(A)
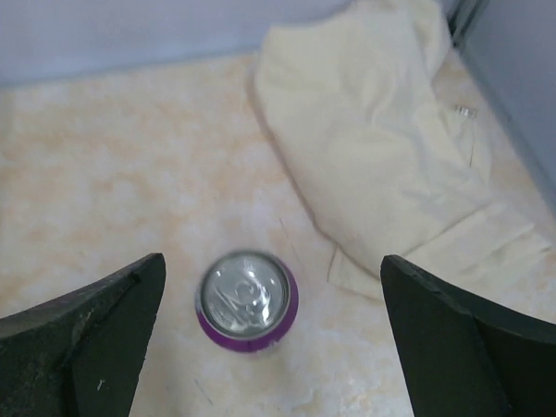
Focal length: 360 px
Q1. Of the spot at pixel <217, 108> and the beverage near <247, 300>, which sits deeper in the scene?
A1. The spot at pixel <217, 108>.

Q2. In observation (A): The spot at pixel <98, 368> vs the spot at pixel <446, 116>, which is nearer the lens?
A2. The spot at pixel <98, 368>.

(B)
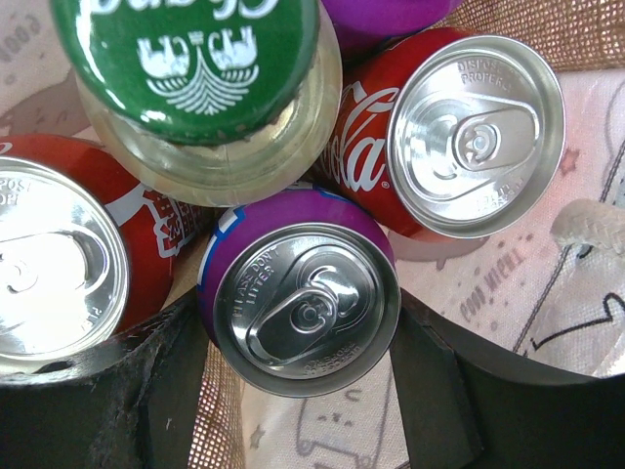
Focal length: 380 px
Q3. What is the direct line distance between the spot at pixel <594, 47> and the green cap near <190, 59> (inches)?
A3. 4.9 inches.

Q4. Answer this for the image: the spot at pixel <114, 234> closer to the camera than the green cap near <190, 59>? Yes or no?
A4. No.

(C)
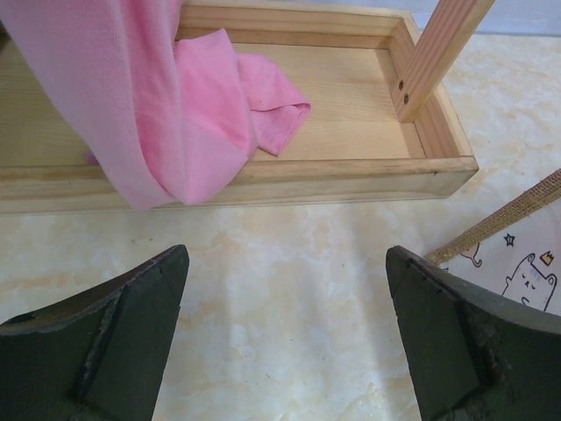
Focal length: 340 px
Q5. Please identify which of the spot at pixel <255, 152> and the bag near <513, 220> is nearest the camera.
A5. The bag near <513, 220>.

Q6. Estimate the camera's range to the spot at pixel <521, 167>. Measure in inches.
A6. 15.4 inches.

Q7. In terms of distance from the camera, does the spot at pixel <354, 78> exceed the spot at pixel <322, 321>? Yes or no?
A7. Yes.

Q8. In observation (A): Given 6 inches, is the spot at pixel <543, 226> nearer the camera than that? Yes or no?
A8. No.

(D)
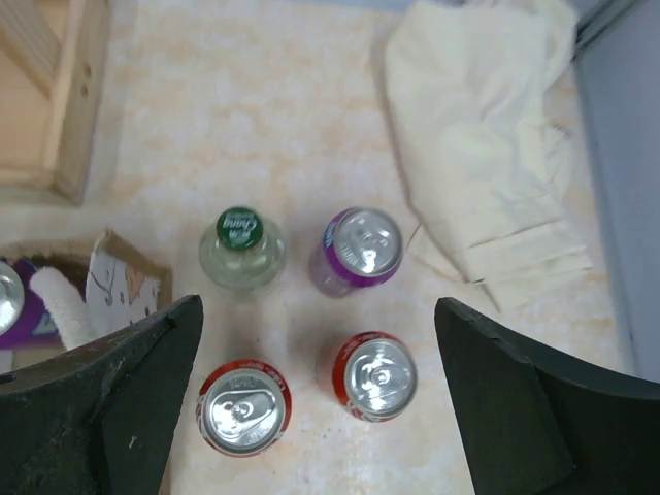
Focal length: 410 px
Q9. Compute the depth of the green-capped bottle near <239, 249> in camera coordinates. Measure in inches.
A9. 9.2 inches.

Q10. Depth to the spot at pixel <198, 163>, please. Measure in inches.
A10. 16.2 inches.

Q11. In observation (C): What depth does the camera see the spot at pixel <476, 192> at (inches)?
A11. 14.4 inches.

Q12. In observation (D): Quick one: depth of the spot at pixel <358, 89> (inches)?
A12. 18.3 inches.

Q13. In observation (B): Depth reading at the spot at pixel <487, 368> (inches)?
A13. 2.8 inches.

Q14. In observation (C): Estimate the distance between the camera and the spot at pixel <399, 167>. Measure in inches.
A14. 11.7 inches.

